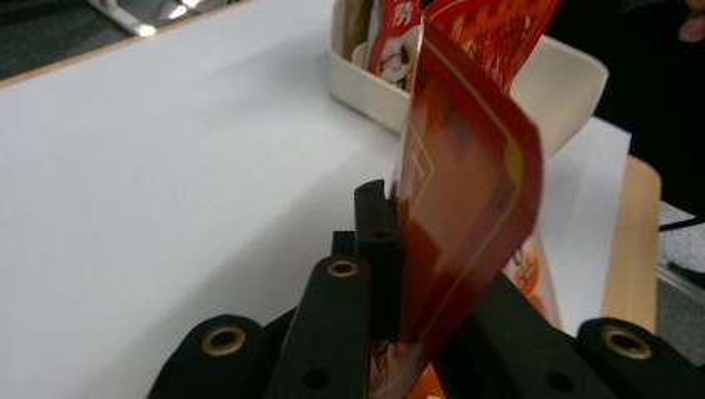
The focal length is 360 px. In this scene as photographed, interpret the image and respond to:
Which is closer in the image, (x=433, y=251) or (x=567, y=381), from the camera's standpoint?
(x=567, y=381)

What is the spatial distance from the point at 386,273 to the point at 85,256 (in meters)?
0.226

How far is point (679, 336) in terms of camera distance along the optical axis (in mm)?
1079

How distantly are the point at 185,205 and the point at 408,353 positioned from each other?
230 mm

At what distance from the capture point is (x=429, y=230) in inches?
2.77

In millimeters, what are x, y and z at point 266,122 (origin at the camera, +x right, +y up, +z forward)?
(-78, 71, 333)

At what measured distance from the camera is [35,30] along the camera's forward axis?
1355 millimetres

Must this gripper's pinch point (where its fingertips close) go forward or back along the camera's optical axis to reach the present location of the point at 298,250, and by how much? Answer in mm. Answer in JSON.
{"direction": "forward", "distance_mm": 142}

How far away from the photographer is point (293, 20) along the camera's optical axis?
46.3 centimetres

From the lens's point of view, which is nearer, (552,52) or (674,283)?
(552,52)

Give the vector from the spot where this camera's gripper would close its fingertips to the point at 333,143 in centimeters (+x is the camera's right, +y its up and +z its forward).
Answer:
(-2.7, 5.7, 21.9)

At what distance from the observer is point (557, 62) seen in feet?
1.124

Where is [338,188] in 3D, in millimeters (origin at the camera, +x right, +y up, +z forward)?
(-10, 9, 299)

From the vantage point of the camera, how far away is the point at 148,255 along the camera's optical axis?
232 millimetres

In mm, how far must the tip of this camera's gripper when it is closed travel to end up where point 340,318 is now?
56

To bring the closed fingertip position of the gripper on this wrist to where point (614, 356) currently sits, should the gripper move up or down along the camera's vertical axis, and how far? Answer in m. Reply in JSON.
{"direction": "down", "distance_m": 0.017}

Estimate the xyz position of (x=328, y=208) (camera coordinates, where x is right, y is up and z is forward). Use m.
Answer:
(-0.018, -0.008, 0.283)

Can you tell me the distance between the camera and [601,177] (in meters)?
0.379

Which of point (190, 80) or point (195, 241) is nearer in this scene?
point (195, 241)

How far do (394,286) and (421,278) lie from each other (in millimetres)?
11

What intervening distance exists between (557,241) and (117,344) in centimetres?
32.9

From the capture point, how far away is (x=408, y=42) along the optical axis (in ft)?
1.046

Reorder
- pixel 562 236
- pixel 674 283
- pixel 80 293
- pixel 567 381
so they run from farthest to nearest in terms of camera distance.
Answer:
pixel 674 283 > pixel 562 236 > pixel 80 293 > pixel 567 381

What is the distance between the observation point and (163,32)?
1.295 feet

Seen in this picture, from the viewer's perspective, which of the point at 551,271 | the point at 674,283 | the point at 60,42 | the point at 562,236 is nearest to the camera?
the point at 551,271

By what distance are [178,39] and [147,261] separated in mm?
276

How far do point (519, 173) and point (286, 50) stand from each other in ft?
1.372
